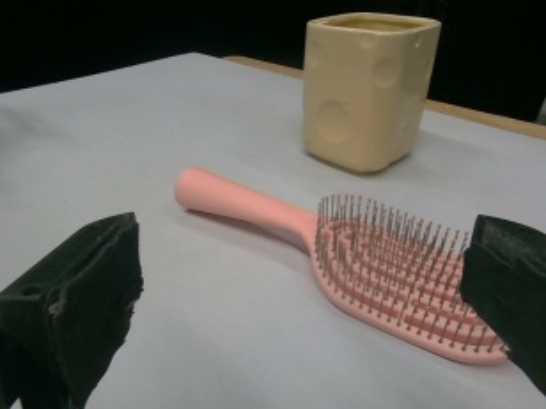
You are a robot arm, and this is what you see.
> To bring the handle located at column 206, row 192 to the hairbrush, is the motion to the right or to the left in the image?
right
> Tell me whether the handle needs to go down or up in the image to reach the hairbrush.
down
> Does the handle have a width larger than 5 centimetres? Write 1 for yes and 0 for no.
0
